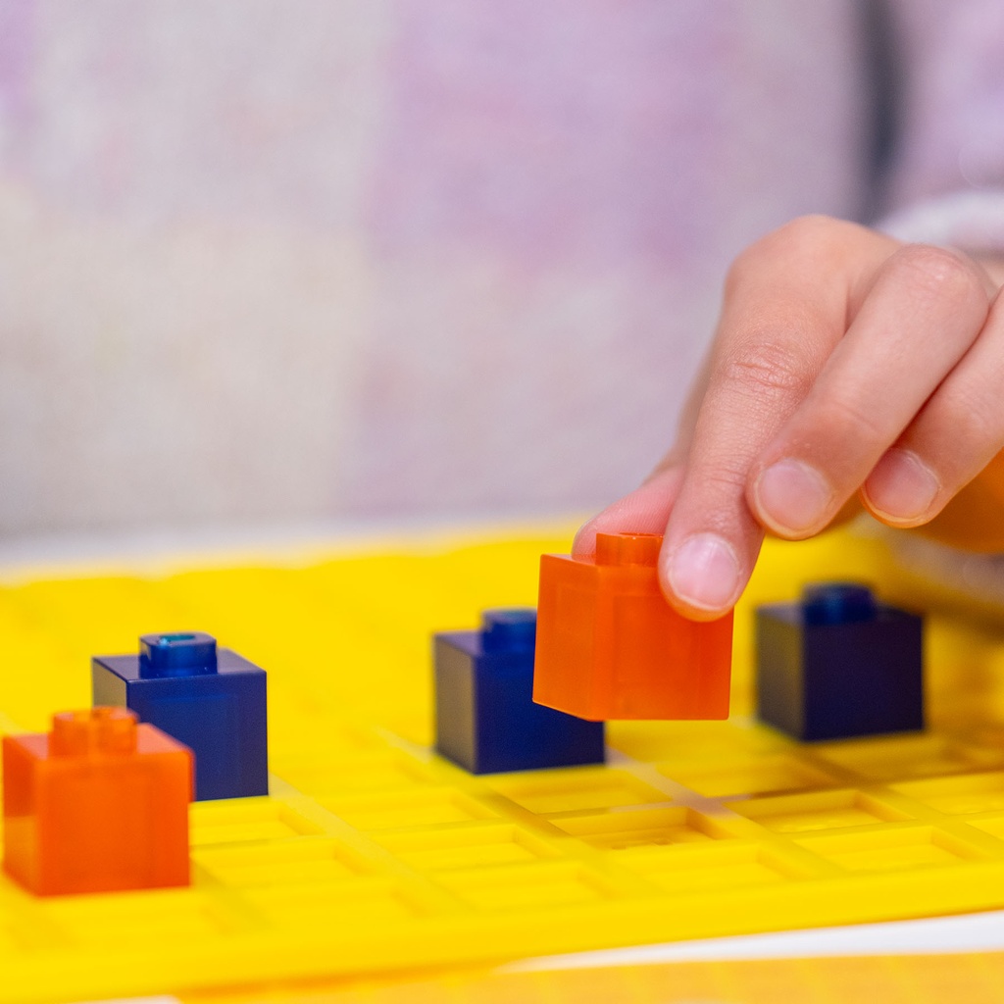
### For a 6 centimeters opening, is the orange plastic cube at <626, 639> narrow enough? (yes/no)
Yes

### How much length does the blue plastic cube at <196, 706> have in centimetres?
2.5 centimeters

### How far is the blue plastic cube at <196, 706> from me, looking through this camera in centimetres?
26.3 centimeters

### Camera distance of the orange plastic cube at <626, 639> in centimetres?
25.1 centimeters

